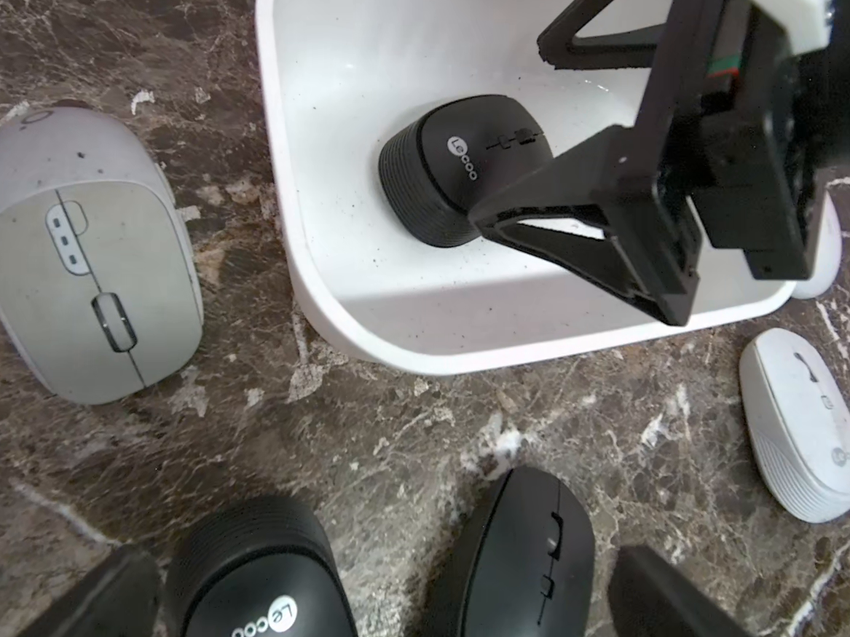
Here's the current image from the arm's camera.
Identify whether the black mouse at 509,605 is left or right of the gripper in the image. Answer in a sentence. From the hand's current position, the black mouse at 509,605 is to the right.
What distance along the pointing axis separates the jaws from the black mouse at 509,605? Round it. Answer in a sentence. Along where the gripper points, the separation between its tips and the black mouse at 509,605 is 2 inches.
